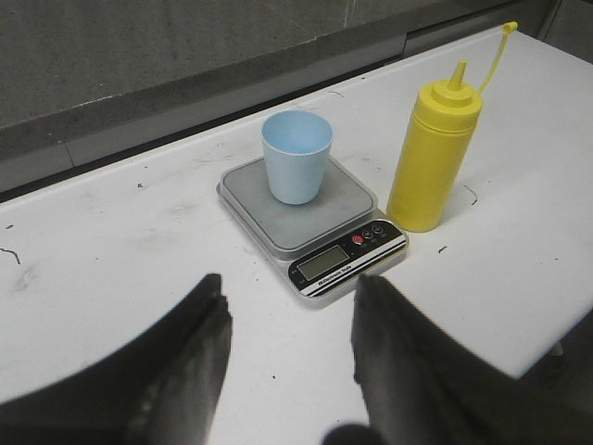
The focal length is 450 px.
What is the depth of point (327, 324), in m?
0.442
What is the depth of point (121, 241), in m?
0.508
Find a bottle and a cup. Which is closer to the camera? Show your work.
Bottle: pixel (446, 113), depth ≈ 42.0 cm
Cup: pixel (297, 138), depth ≈ 50.2 cm
Depths: 42.0 < 50.2
Closer: bottle
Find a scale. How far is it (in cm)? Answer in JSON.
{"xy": [332, 238], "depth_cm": 49.0}
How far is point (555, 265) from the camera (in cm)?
50.6
